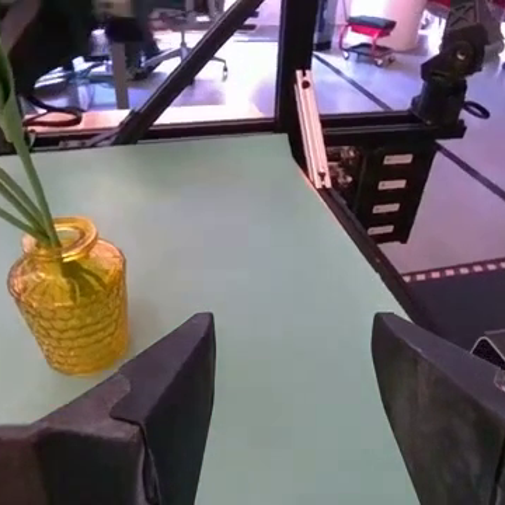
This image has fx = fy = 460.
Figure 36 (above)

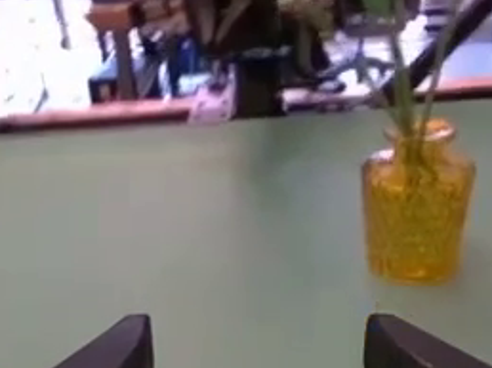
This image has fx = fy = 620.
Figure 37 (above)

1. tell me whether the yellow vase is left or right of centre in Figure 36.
left
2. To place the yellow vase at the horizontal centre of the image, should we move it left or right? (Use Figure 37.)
left
